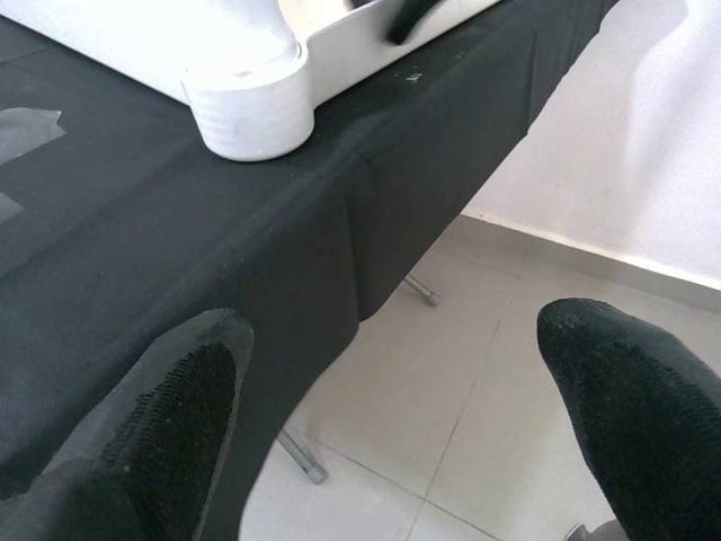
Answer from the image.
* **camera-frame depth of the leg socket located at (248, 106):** 8.2 in
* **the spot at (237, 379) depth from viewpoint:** 3.6 in
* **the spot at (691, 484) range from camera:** 2.4 in
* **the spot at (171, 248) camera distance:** 7.9 in
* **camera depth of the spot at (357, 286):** 10.5 in
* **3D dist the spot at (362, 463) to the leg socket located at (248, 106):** 30.6 in
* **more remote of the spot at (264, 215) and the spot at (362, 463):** the spot at (362, 463)
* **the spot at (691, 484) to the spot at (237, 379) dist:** 3.0 in
